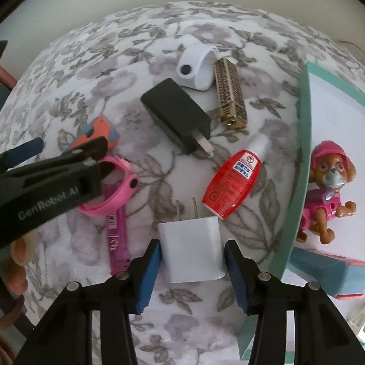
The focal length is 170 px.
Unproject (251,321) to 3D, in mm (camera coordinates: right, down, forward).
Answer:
(53, 107, 95)

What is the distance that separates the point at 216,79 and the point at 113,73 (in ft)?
0.47

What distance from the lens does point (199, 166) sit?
0.466 feet

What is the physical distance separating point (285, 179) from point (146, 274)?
127 mm

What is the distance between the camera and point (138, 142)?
157 mm

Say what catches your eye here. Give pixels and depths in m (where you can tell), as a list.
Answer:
- floral blanket (137, 34)
- teal tray (302, 134): 0.121 m

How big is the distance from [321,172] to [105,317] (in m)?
0.15

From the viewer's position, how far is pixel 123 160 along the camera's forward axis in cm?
14.0

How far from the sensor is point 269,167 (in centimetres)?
13.2

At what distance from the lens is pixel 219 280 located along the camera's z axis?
4.70 inches

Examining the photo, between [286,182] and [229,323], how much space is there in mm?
133

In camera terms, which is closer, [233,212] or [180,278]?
[180,278]

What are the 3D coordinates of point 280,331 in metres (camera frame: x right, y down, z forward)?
(0.034, 0.051, 0.035)

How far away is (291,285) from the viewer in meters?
0.06

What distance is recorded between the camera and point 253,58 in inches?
6.31

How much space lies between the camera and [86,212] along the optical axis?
128 millimetres

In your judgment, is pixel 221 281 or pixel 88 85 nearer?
pixel 221 281

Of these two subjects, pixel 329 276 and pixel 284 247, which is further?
pixel 284 247
